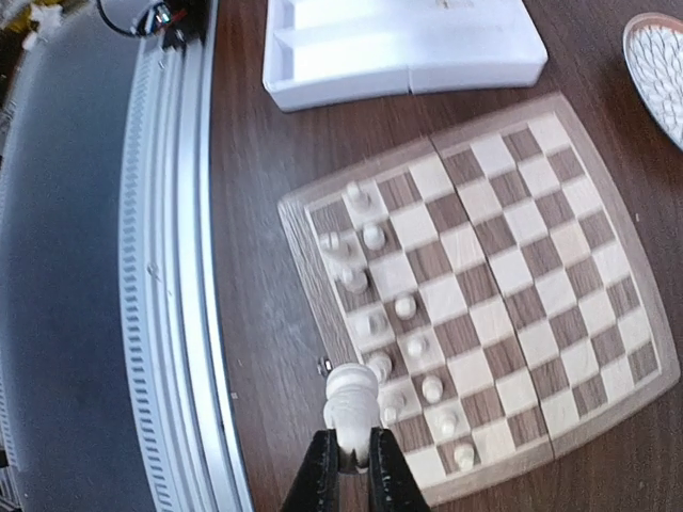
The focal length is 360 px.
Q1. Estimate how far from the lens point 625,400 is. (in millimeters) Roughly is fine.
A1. 223 mm.

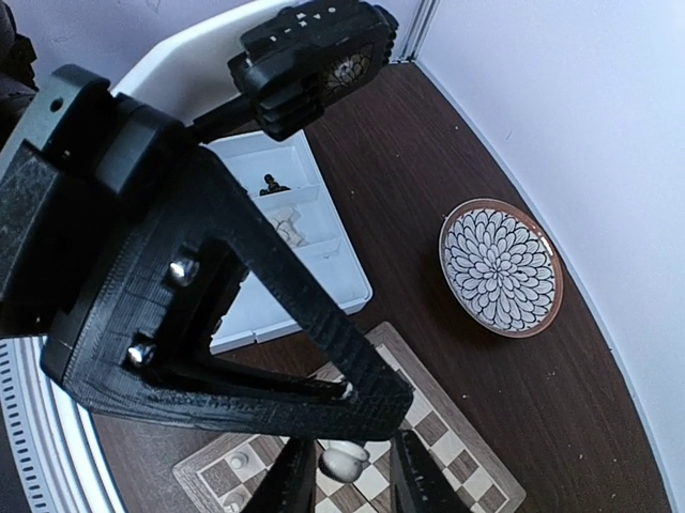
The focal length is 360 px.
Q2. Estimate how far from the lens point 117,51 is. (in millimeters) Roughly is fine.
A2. 435 mm.

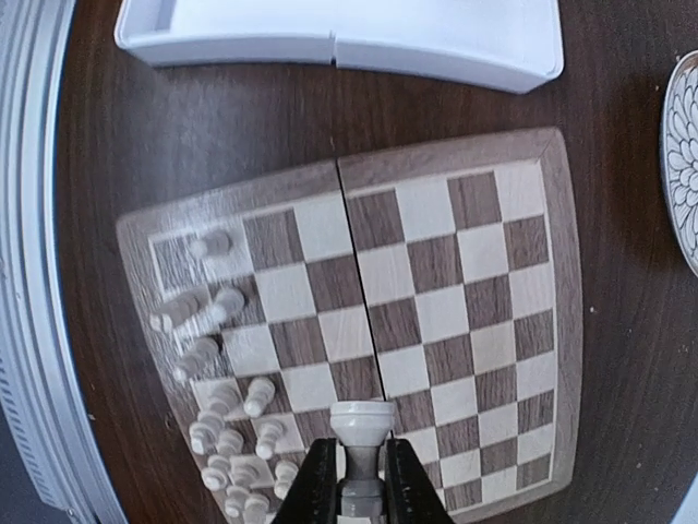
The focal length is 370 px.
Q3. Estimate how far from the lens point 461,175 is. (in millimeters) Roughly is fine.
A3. 200 mm.

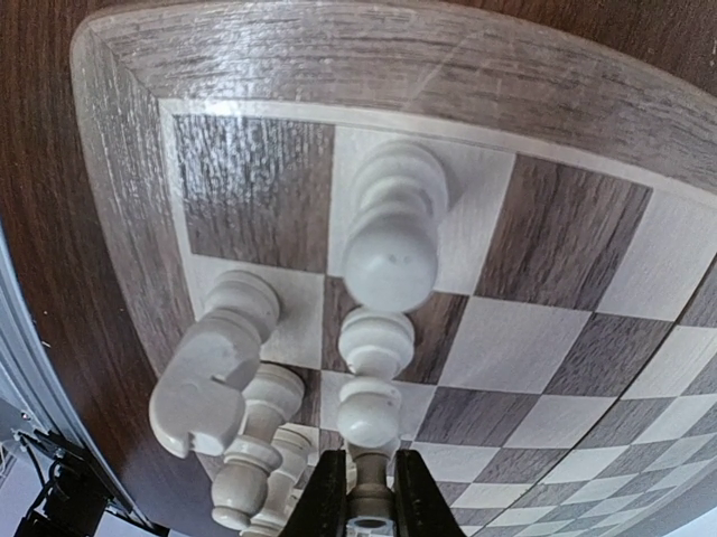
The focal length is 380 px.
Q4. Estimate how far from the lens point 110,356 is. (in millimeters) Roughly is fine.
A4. 148 mm.

